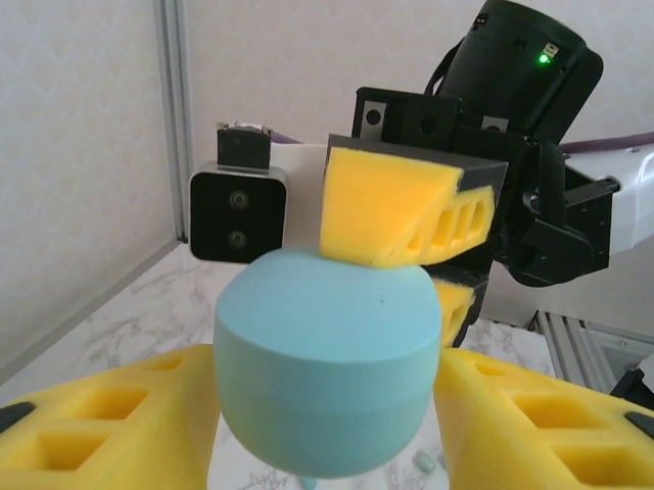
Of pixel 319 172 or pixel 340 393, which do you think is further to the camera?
pixel 319 172

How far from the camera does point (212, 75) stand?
2.316 feet

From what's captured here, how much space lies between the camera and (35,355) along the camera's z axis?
1.762 feet

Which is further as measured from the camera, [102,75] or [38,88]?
[102,75]

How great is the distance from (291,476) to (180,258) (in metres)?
0.470

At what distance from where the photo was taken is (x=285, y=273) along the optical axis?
0.258 feet

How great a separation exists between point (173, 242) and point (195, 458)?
0.812 m

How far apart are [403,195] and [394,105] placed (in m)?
0.080

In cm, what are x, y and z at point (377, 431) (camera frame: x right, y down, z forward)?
(0.8, 2.8, 6.0)

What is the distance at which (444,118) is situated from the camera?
14.6cm

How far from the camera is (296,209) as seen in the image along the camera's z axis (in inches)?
7.26

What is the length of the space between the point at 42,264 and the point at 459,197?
624mm

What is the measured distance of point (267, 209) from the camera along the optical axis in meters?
0.170

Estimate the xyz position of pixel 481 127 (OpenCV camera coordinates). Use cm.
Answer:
(5.9, -4.4, 14.9)

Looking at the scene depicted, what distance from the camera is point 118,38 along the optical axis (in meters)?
0.583

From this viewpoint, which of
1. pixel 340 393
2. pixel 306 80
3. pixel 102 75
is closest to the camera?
pixel 340 393

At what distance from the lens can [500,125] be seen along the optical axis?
148 mm

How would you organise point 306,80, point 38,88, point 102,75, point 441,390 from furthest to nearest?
point 306,80, point 102,75, point 38,88, point 441,390

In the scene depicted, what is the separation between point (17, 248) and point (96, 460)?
58.9cm

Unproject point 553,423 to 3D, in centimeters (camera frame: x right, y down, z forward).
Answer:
(3.9, 3.0, 6.6)

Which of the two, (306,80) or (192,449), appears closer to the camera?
(192,449)

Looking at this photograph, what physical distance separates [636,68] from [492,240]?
585 millimetres

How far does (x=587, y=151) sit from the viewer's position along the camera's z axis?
26.0cm
